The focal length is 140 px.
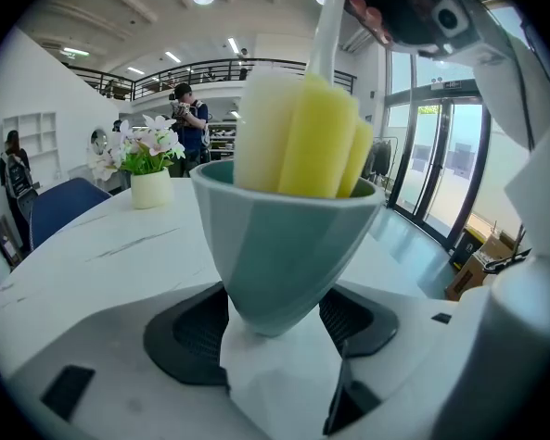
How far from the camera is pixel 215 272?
0.143 meters

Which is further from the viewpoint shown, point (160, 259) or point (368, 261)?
point (368, 261)

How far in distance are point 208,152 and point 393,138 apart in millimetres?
3778

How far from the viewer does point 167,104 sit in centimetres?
279.9

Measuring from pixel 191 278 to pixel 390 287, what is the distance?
231mm

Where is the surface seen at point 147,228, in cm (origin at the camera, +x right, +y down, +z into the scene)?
(-21.6, 1.7, 18.9)

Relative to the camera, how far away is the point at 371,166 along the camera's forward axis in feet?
8.874

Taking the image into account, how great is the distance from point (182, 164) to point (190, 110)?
0.634m

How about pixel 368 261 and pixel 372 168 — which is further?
pixel 372 168

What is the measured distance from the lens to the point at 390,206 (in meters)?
2.686

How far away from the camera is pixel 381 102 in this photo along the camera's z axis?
2253 millimetres

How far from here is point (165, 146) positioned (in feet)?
0.704

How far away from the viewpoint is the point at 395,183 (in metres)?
2.460

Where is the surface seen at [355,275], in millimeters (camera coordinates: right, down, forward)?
(100, 70, 156)

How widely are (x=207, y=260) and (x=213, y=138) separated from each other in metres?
4.704

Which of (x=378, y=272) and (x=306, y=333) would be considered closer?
(x=306, y=333)

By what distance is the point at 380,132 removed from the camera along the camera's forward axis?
261.9 cm

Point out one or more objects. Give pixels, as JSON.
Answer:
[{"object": "brush", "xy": [318, 135]}, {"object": "teal faceted cup", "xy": [282, 255]}]
